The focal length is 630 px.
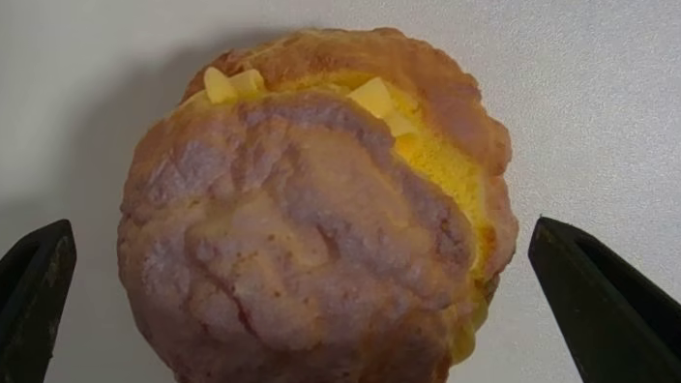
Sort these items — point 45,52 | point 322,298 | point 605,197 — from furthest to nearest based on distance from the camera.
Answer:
point 605,197 > point 45,52 > point 322,298

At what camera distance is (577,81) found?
0.498 feet

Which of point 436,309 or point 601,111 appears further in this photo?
point 601,111

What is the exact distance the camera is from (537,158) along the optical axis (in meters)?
0.15

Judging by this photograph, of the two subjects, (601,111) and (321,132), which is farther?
(601,111)

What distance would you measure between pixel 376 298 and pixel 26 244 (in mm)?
63

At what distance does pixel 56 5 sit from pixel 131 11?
0.02 m

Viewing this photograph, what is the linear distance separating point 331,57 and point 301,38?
0.034 ft

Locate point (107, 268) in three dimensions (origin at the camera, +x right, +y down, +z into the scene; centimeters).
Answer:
(-5.7, 1.9, 14.7)

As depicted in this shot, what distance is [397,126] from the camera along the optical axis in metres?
0.10

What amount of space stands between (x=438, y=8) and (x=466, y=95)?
4.0cm

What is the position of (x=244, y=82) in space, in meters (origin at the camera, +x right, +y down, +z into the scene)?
(-0.016, -0.018, 0.105)

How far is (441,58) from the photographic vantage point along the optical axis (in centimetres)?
11.7

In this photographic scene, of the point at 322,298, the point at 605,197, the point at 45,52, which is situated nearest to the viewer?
the point at 322,298

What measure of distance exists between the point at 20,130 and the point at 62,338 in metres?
0.05

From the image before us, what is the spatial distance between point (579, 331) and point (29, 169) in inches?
4.80

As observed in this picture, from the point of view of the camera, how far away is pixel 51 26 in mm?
136

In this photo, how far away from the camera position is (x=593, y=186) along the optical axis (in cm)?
15.7

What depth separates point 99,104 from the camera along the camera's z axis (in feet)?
0.46

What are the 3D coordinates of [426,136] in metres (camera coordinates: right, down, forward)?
(0.014, -0.009, 0.107)

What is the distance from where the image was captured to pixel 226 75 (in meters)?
0.11

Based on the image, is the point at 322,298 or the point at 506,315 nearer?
the point at 322,298

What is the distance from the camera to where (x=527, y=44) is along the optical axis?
149 mm
